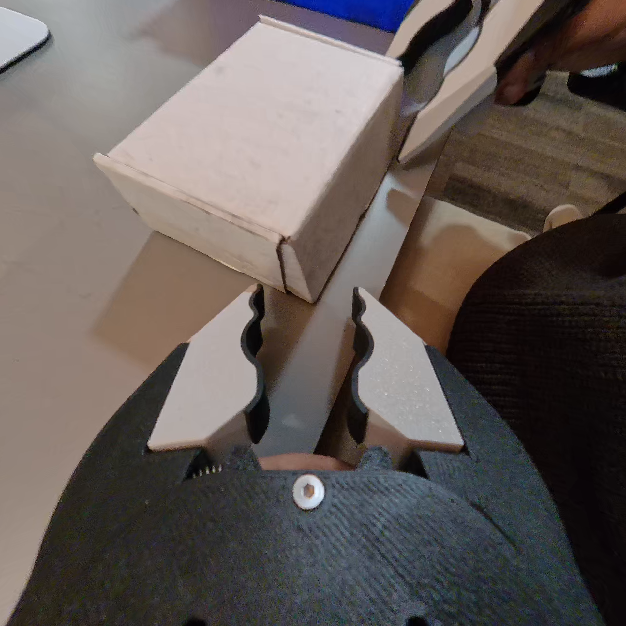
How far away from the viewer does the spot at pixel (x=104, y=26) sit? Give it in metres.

0.264

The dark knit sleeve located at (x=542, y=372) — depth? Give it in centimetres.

13.5

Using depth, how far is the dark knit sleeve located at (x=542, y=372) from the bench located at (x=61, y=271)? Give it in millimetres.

283

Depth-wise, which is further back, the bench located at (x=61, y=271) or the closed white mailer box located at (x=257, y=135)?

bench

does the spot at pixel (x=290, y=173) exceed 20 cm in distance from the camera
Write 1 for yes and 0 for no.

0

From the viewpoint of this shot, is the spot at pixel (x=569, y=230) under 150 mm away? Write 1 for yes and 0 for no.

0

